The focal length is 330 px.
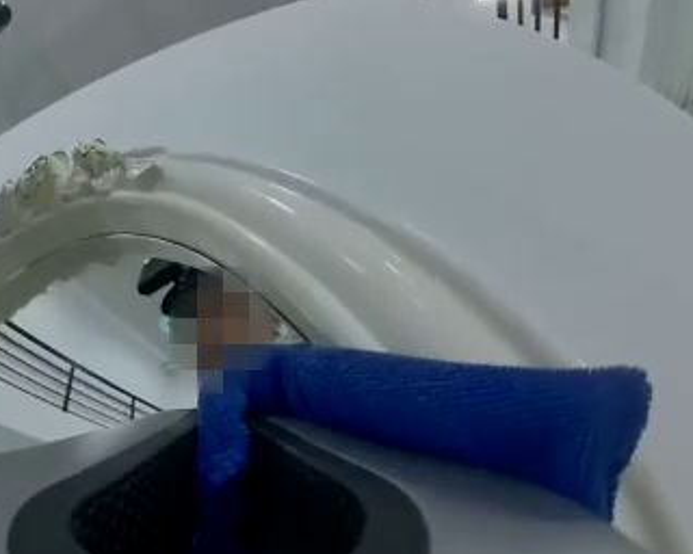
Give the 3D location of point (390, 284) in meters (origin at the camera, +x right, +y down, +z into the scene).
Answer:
(0.013, 0.002, 0.101)

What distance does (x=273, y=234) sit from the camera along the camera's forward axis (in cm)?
12.0

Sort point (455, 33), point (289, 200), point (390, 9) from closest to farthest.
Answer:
point (289, 200) < point (455, 33) < point (390, 9)

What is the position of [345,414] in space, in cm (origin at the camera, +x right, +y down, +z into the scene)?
(0.1, 4.4, 10.5)

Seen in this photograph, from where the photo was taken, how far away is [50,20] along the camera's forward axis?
1805 mm

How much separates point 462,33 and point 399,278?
1.103ft

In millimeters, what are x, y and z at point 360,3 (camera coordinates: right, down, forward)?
(55, -439, 453)

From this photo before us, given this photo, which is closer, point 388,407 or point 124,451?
point 124,451

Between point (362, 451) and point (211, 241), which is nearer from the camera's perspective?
point (362, 451)

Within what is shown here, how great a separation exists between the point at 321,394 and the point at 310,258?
0.147ft

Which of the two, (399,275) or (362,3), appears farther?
(362,3)

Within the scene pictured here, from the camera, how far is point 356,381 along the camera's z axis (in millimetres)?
106

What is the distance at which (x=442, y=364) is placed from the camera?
0.344 feet

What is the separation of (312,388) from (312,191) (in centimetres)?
7.4

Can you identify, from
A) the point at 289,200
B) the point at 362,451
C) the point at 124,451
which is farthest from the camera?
the point at 289,200

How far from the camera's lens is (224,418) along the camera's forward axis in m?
0.10

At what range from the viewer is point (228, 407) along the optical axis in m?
0.10

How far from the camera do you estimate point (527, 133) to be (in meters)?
0.18

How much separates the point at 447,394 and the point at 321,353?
0.04 m

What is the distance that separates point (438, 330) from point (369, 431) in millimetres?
40

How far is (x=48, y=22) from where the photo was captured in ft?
5.93

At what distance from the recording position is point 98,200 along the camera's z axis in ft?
0.55

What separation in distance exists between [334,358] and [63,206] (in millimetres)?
223
